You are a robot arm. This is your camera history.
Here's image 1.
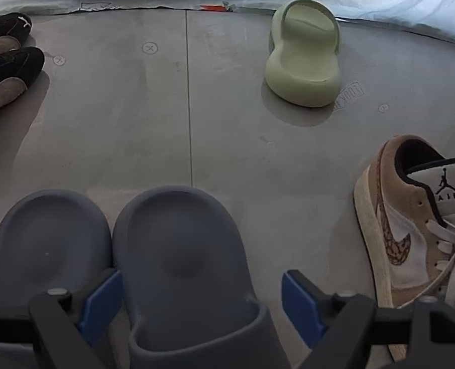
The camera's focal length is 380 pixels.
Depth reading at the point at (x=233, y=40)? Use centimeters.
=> 54
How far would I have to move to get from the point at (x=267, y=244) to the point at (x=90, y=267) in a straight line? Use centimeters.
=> 15
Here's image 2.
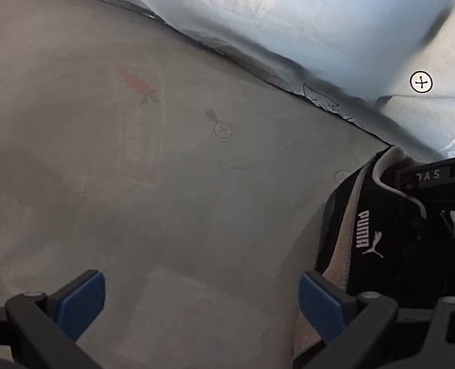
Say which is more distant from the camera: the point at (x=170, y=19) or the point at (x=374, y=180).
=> point at (x=170, y=19)
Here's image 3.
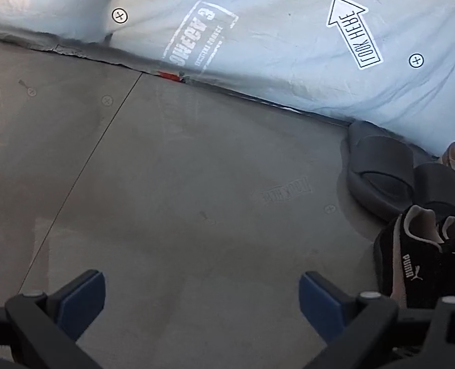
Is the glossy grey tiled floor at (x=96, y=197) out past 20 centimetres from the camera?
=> yes
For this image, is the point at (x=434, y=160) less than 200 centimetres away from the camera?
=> yes
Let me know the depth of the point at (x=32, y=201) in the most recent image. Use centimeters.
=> 38
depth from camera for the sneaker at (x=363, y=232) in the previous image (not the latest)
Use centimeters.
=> 23
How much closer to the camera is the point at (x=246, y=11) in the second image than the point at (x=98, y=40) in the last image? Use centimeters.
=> 23
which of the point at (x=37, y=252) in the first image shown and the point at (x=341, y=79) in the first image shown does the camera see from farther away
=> point at (x=341, y=79) in the first image shown
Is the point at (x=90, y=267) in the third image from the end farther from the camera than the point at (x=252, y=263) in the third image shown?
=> no
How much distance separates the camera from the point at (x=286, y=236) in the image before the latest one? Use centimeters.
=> 29
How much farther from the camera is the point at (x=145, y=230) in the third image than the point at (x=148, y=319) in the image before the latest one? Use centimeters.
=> 19
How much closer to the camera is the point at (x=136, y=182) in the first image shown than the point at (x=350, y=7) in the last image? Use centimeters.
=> 21
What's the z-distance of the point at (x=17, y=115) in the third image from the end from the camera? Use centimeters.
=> 39
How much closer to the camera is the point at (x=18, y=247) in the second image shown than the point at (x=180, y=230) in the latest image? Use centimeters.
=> 21
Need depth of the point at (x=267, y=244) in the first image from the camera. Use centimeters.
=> 33
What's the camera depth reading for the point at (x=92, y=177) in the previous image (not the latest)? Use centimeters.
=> 26
